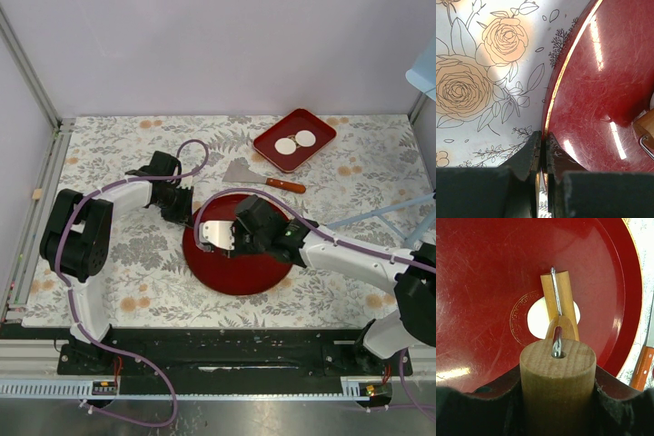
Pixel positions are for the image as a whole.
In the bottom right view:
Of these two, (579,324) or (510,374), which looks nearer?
(510,374)

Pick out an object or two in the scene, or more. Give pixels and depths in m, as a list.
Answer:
- roller (558, 293): 0.201 m
- dough (536, 318): 0.234 m

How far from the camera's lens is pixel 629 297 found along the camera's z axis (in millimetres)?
282

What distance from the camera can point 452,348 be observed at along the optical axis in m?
0.20

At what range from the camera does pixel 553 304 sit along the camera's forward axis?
8.06 inches

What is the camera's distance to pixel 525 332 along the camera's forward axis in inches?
9.23

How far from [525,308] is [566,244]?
8.9 centimetres

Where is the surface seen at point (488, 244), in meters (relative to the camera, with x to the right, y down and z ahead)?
(-0.054, -0.080, 0.194)

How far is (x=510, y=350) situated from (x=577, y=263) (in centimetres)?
13.3

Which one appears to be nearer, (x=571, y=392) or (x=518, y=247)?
(x=571, y=392)

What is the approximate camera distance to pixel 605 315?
0.28 meters

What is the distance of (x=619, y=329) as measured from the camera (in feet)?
0.98

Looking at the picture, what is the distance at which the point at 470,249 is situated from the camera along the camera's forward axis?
0.19 m

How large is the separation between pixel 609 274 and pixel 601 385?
0.22 metres

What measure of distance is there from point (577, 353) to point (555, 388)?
2.2 centimetres

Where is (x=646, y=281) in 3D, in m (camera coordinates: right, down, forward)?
(0.163, -0.074, 0.304)

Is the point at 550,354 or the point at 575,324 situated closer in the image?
the point at 550,354

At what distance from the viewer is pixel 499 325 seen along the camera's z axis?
21.9cm
